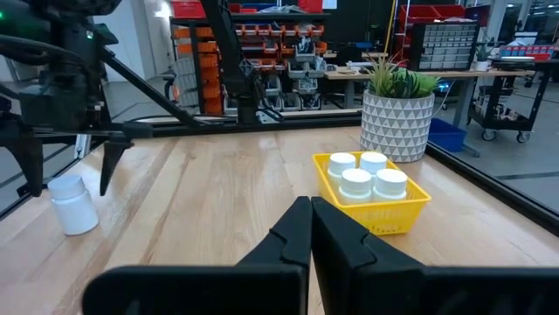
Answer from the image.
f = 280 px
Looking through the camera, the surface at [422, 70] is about 2.308 meters away.
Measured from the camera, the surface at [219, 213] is 0.403 meters away.
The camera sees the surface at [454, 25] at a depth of 2.213 meters.
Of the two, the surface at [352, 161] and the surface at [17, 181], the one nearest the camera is the surface at [352, 161].
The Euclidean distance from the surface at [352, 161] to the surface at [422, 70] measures 2.320 meters.
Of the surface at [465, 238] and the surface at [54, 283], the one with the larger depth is the surface at [465, 238].
